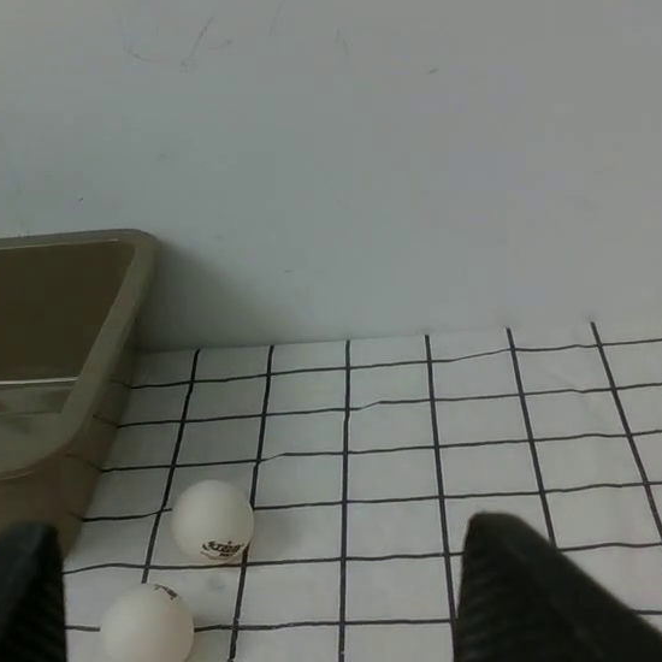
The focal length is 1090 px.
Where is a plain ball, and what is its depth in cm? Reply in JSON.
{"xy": [147, 619], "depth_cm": 46.8}
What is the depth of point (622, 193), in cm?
61.4
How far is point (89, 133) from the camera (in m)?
0.645
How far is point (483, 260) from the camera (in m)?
0.650
